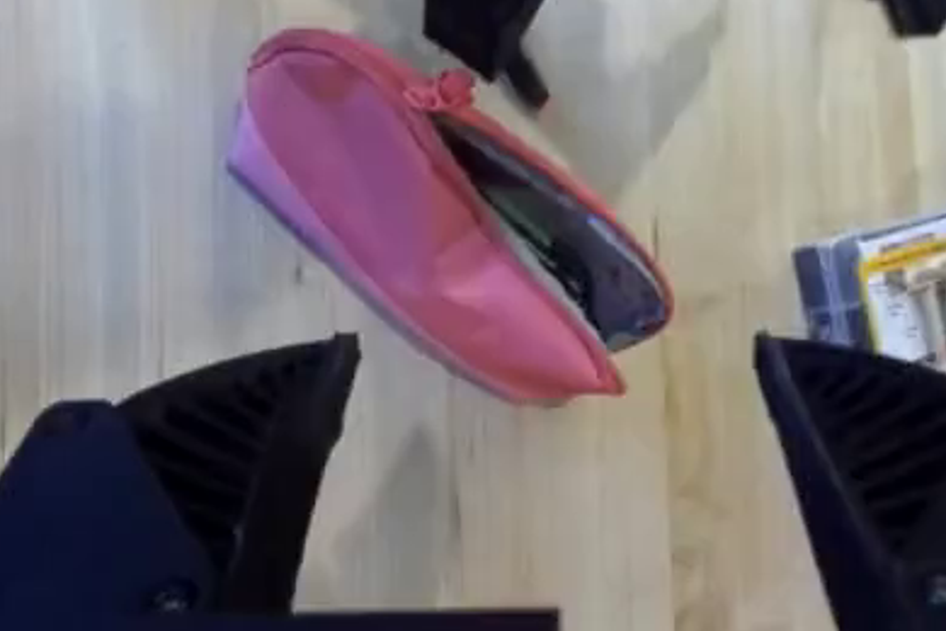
- Estimate the physical length of the bag at (x=481, y=251) from the picture.
A. 28 millimeters
B. 56 millimeters
C. 113 millimeters
D. 227 millimeters
- D. 227 millimeters
- What depth would a depth sensor at the camera report for the bag at (x=481, y=251)?
A. 280 millimeters
B. 135 millimeters
C. 194 millimeters
D. 402 millimeters
- D. 402 millimeters
